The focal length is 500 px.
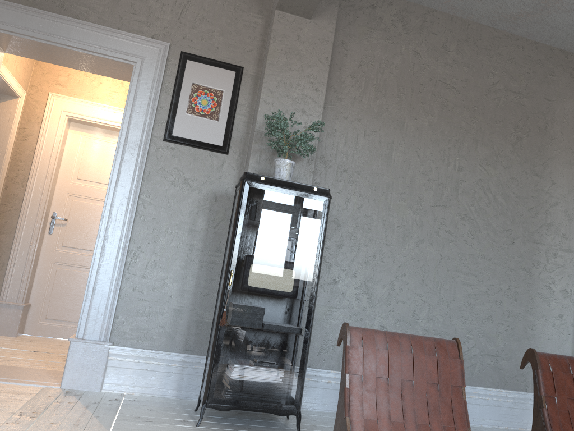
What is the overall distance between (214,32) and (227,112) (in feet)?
2.01

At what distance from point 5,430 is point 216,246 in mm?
1632

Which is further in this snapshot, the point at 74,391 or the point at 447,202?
the point at 447,202

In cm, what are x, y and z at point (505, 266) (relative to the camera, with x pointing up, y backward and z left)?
(-42, -409, -162)

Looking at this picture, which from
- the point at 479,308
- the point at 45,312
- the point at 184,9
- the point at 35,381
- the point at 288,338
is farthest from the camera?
the point at 45,312

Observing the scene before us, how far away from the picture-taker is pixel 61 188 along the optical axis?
5.09 meters

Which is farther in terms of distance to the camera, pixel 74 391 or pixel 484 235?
pixel 484 235

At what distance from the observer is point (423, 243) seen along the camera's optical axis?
3.91 m

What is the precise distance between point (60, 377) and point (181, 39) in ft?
8.13

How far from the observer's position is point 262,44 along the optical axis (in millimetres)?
3746

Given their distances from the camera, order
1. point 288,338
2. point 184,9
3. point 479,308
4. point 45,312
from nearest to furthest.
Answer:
1. point 288,338
2. point 184,9
3. point 479,308
4. point 45,312

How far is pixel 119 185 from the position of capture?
335 cm

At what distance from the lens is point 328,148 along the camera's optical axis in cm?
379

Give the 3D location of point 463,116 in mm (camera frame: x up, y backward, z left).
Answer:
(825, -4142, -1297)

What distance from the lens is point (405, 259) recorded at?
3.86m

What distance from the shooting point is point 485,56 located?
168 inches

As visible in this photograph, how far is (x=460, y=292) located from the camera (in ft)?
13.0

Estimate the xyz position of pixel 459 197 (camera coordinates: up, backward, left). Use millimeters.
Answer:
(144, -4045, -1230)

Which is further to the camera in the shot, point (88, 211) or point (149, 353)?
point (88, 211)

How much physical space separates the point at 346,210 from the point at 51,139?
3.17 meters

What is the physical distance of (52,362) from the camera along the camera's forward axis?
380cm

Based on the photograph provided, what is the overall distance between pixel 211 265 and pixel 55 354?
1.76 m

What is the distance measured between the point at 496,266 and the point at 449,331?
2.25 ft
